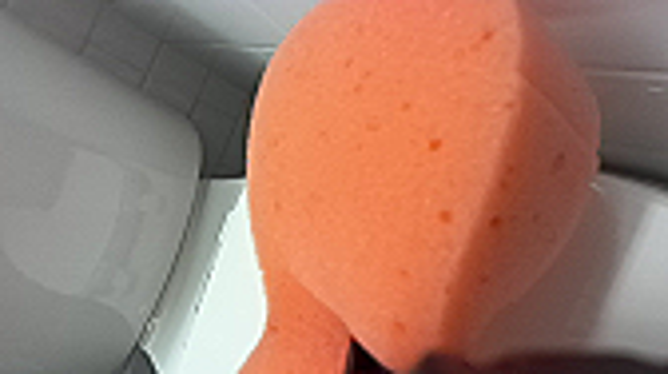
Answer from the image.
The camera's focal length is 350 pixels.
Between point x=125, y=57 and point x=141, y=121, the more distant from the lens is point x=125, y=57.
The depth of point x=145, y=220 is 0.36 m.
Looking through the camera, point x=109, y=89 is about 0.35 m away.
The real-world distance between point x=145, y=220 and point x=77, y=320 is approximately 0.12 m.
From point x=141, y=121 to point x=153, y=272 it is 0.16 m.
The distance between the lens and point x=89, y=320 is 0.36 m.
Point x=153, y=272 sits 0.38 m from the camera.
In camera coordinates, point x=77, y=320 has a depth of 0.35 m.
